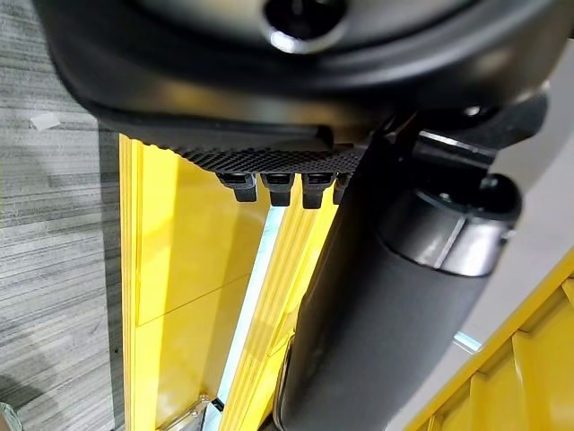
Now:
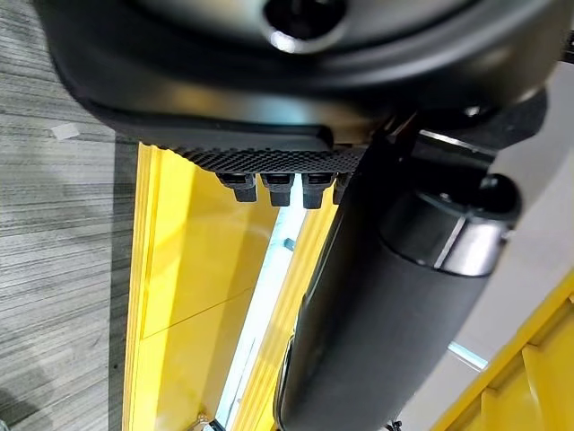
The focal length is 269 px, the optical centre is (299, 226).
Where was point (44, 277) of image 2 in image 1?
[37, 268]
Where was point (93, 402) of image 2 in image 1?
[97, 385]
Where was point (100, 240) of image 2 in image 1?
[90, 230]
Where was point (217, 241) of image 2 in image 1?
[208, 229]
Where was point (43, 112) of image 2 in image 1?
[20, 102]
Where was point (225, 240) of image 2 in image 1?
[217, 228]
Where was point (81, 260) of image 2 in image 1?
[73, 250]
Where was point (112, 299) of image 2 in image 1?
[108, 287]
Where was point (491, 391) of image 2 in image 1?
[480, 375]
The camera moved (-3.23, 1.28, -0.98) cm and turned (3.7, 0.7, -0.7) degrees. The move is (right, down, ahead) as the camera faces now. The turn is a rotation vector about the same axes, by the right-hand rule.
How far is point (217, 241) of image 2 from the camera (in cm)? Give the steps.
Match in image 1: (208, 229)
Lens distortion: small
With the camera's turn undone = (208, 229) rotated by (-3.7, -0.7, 0.7) degrees = (204, 245)
Parallax in x = 204 - 217 = -13 px
Pixels from centre = 204 - 299 = -95 px
Depth = (focal length · move right - pixels from centre · move ahead) / parallax = (269 · (-3.23) - (-95) · (-0.98)) / (-13) = (-868.87 - 93.1) / (-13) = -961.97 / (-13) = 74.0 cm
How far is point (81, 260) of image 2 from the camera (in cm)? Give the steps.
Match in image 1: (73, 250)
Lens distortion: small
With the camera's turn undone = (73, 250) rotated by (-3.7, -0.7, 0.7) degrees = (65, 265)
Parallax in x = 65 - 81 = -16 px
Pixels from centre = 65 - 299 = -234 px
Depth = (focal length · move right - pixels from centre · move ahead) / parallax = (269 · (-3.23) - (-234) · (-0.98)) / (-16) = (-868.87 - 229.32) / (-16) = -1098.19 / (-16) = 68.6 cm
